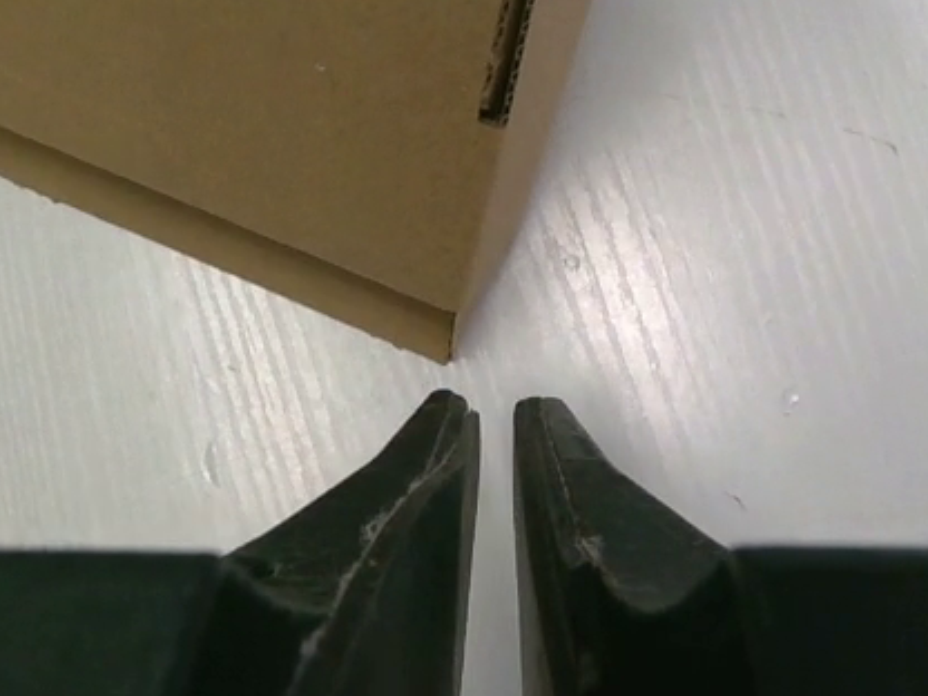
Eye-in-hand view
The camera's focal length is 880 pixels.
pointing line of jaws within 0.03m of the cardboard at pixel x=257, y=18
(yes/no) No
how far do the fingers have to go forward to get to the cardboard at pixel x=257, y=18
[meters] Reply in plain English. Measured along the approach axis, the fingertips are short of the cardboard at pixel x=257, y=18 by 0.044m.
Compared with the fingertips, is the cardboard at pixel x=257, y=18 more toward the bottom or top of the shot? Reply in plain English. The cardboard at pixel x=257, y=18 is closer to the top edge than the fingertips.
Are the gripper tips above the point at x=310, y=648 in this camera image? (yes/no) Yes.
